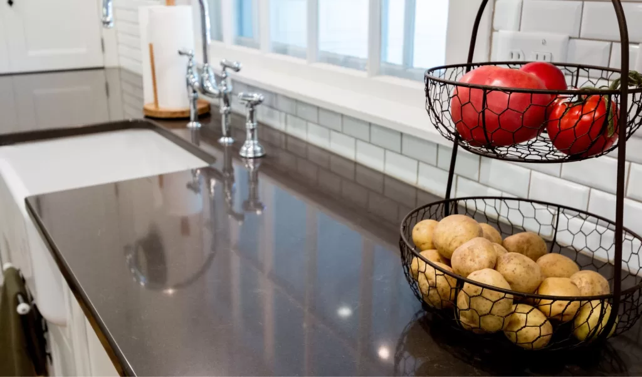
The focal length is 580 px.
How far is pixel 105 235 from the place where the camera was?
42.5 inches

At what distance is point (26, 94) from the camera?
2.36 meters

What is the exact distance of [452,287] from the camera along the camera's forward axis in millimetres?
691

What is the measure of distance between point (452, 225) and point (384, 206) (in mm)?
467

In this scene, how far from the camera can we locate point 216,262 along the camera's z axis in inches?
37.9

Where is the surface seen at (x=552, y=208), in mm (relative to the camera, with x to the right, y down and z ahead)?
(407, 35, 1017)

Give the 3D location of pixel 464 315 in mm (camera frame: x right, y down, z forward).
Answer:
(172, 152, 694)

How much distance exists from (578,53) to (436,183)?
0.43 meters

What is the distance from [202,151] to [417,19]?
68 centimetres

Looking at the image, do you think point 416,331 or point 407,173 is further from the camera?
point 407,173

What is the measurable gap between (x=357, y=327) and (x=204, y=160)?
95 cm

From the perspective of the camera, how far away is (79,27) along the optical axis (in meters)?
2.94

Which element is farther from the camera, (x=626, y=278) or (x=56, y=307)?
(x=56, y=307)

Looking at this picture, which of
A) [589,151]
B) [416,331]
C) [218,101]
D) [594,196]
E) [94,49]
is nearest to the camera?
[589,151]

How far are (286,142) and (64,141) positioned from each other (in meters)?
0.77

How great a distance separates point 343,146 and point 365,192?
0.26 metres

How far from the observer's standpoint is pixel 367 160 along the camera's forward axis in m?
1.44

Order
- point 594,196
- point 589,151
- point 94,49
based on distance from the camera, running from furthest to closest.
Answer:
point 94,49, point 594,196, point 589,151

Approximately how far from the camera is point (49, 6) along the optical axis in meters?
2.85

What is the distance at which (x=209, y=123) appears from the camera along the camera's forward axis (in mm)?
1912

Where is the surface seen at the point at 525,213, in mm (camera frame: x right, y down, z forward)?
(373, 46, 1058)

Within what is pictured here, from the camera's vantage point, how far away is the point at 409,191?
1.29 m
